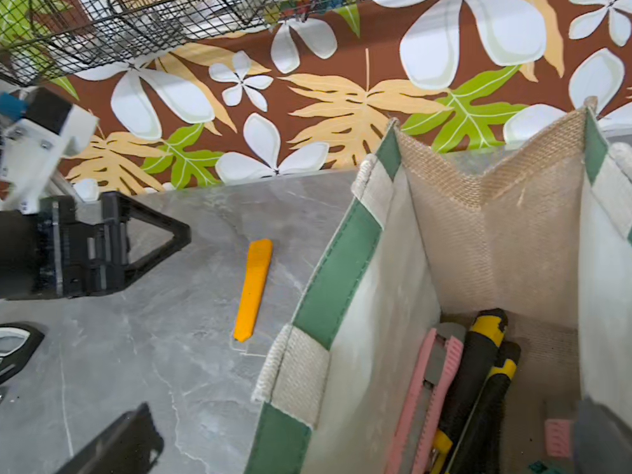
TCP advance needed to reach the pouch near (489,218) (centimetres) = 18.6
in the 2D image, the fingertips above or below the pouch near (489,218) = below
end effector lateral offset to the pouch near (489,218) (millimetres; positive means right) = 90
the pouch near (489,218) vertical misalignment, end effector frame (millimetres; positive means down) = 55
